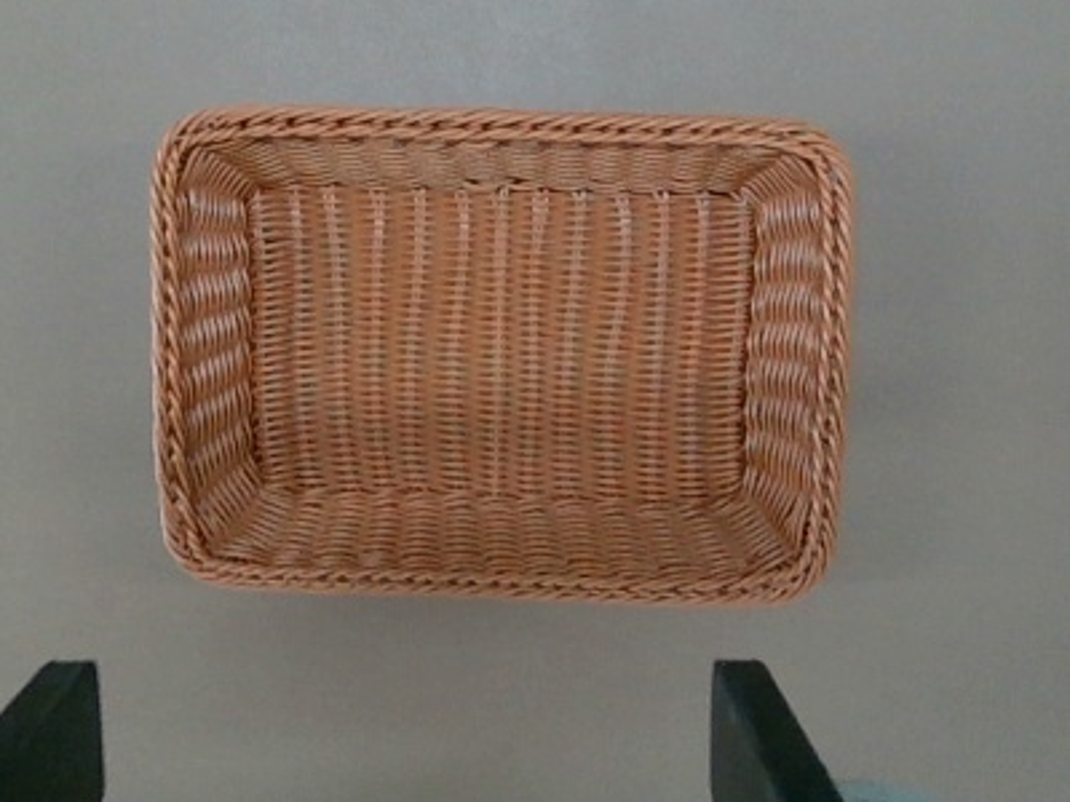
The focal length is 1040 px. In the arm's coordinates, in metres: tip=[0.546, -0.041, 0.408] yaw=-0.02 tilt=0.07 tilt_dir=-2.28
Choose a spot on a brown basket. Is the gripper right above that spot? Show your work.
Brown basket: at (522, 354)
Where the gripper would land: (487, 301)
Error right in the image ≈ 0.019 m
Error up in the image ≈ -0.030 m
Image right, in the arm's axes = (cos(yaw), sin(yaw)) = (cos(-0.02), sin(-0.02)) = (1.000, -0.020)
Image up, in the arm's axes = (-sin(yaw), cos(yaw)) = (0.020, 1.000)
Move = error right × image right + error up × image up = 0.019 × (1.000, -0.020) + (-0.030) × (0.020, 1.000) = (0.018, -0.030) m
Goal = tip + move = (0.546, -0.041) + (0.018, -0.030) = (0.564, -0.071) m
Length of the move = √(0.018² + (-0.030)²) = 0.035 m
Lined up (within 0.02 m)? 0.035 ≥ 0.02, so no
